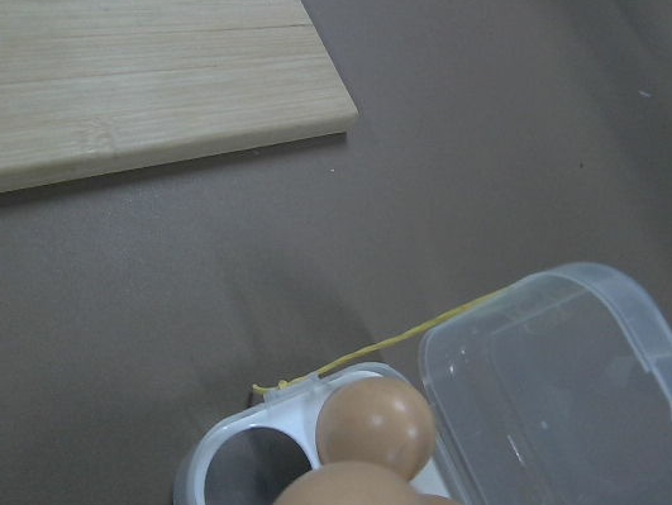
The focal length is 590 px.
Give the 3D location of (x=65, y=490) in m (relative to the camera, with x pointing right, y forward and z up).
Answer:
(-0.096, 0.207, -0.085)

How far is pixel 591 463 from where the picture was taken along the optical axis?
8.42 inches

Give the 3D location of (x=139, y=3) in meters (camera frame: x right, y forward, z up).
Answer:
(-0.098, 0.290, 0.125)

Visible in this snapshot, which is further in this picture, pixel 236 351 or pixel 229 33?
pixel 229 33

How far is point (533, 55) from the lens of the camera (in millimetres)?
465

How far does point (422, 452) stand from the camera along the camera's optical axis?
212mm

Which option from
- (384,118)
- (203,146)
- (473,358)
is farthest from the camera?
(384,118)

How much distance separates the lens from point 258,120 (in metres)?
0.294

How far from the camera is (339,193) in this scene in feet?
1.049

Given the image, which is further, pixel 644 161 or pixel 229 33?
pixel 644 161

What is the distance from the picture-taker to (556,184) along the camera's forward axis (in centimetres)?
40.9

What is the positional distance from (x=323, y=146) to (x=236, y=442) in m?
0.167

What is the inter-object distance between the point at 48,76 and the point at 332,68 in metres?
0.150

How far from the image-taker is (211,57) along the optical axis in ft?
0.973

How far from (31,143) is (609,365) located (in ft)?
0.752

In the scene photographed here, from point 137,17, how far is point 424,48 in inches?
7.93

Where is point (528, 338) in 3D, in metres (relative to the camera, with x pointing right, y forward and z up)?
(0.072, 0.224, -0.032)

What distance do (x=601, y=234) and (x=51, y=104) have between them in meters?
0.346

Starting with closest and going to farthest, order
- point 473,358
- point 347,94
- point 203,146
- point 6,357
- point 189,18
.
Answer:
point 6,357
point 473,358
point 203,146
point 189,18
point 347,94

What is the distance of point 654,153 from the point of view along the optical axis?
1.585 ft

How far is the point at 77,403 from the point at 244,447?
6.7 cm

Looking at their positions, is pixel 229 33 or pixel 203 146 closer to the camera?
pixel 203 146

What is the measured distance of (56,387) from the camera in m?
0.219
